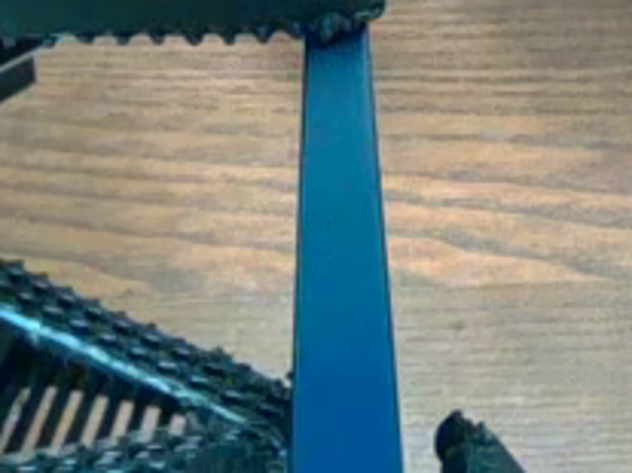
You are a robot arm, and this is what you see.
d(the surface at x=285, y=309, the surface at x=175, y=68): 120 mm
shallower of the surface at x=160, y=202 and the surface at x=218, y=392: the surface at x=218, y=392
depth of the surface at x=285, y=309: 413 mm
sensor-to-surface at x=612, y=196 distance: 401 mm
the surface at x=157, y=242 observed depth: 427 mm
depth at the surface at x=175, y=68: 441 mm
